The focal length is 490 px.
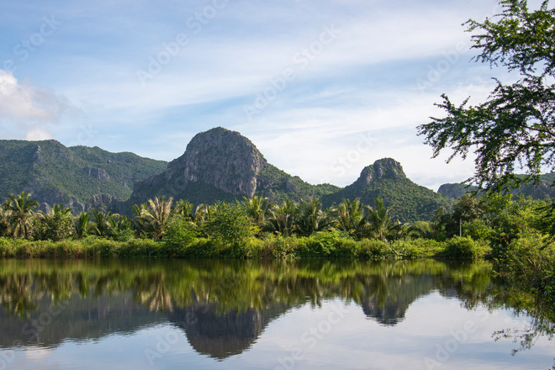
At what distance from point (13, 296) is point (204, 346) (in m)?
12.4

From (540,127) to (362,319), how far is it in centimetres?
752

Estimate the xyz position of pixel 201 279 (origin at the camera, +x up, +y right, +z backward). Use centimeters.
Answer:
(-553, -446, -2787)

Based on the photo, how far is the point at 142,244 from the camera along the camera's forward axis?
175 ft

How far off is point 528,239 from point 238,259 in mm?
33036

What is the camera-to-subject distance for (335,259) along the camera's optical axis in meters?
49.3

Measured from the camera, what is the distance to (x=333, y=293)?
22.3 meters

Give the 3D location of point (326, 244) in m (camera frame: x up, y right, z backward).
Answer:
(-6.20, 4.97, -50.85)

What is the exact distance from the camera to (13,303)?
1760 cm

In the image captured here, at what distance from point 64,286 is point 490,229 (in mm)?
43163

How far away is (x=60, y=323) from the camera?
1411 centimetres

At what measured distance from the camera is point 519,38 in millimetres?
13981

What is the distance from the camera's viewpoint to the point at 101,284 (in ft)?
81.1

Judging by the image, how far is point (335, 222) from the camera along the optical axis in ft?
194

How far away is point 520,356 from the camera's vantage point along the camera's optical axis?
37.1 feet

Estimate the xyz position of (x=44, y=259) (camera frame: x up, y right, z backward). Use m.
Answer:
(-8.11, -25.38, -50.62)

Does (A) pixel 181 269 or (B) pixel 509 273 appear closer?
(B) pixel 509 273

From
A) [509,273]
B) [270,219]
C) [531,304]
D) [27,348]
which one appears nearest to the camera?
[27,348]

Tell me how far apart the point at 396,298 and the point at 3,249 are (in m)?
48.4

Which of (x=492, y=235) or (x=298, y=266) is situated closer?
(x=298, y=266)

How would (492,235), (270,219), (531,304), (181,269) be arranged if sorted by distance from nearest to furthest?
(531,304)
(181,269)
(492,235)
(270,219)

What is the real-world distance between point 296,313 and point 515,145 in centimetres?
845

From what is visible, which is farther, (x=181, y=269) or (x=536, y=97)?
(x=181, y=269)
